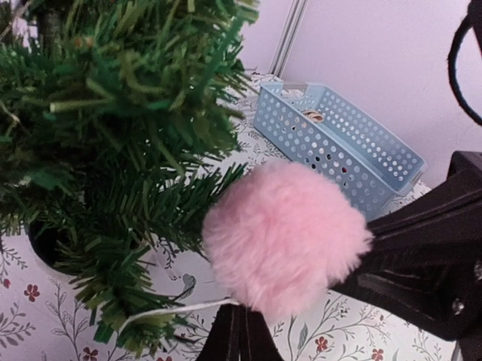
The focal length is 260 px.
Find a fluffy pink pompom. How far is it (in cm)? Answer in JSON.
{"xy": [285, 236], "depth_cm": 6.8}
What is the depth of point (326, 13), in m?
0.60
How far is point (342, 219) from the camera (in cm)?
7.3
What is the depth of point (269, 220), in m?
0.07
